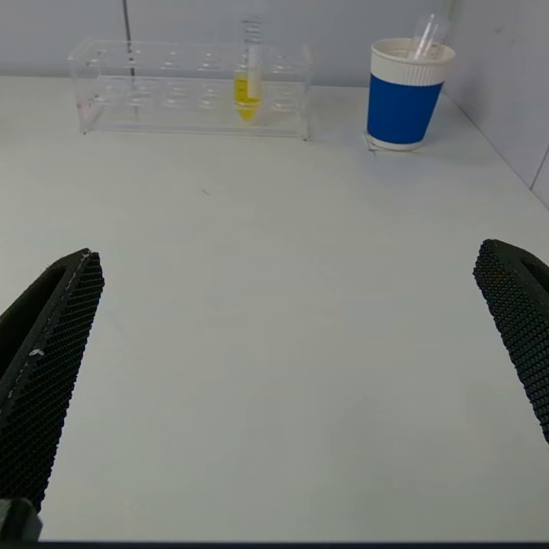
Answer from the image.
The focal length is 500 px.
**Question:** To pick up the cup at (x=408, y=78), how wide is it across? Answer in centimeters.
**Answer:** 6

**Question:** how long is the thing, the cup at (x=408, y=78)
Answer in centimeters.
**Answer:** 11

